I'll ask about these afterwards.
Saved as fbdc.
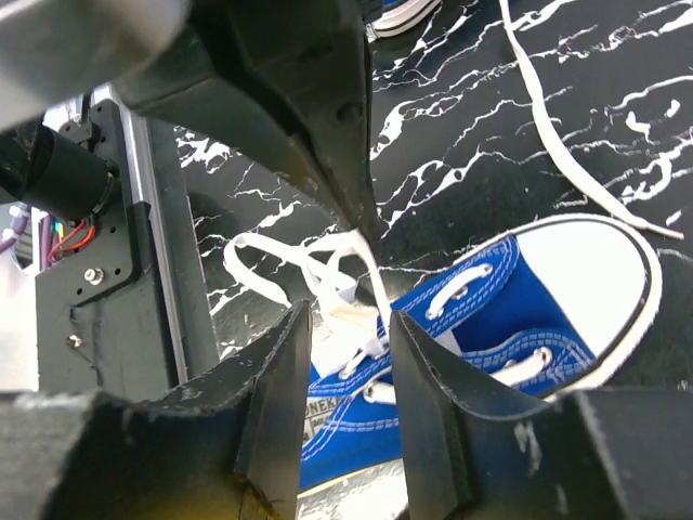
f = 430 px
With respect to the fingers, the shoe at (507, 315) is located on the right.
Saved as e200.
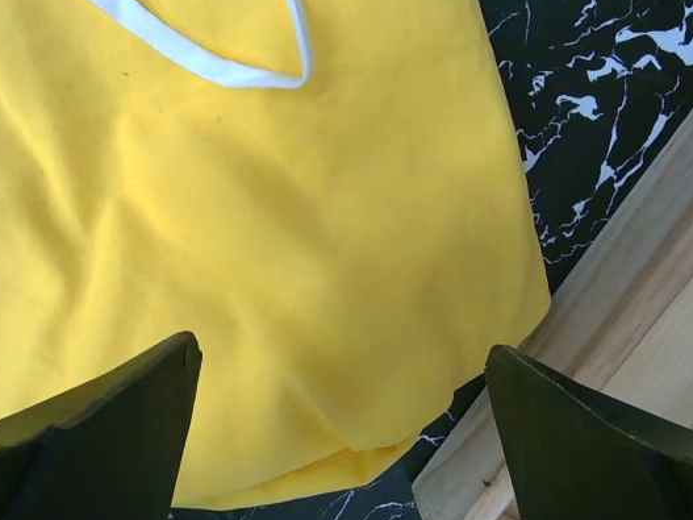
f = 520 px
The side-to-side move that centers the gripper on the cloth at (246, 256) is 3.8 centimeters to the left.
